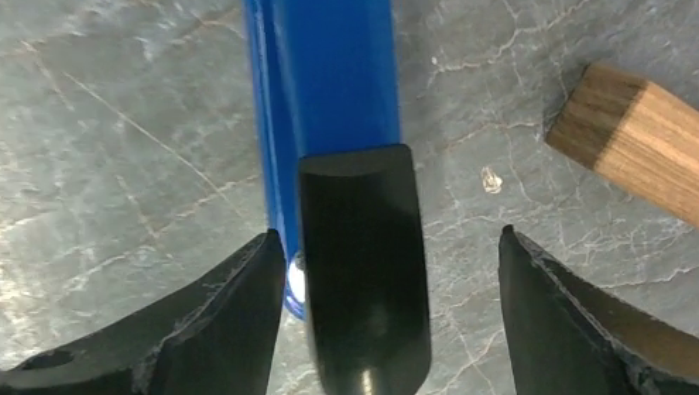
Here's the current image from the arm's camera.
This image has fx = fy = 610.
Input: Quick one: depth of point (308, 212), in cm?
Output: 13.0 cm
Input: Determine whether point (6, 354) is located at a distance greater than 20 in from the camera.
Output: No
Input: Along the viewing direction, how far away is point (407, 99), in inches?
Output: 7.1 in
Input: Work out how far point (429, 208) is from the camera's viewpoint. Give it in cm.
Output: 19.5 cm
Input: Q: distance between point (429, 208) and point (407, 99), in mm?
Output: 37 mm
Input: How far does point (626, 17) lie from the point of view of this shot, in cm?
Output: 18.4 cm
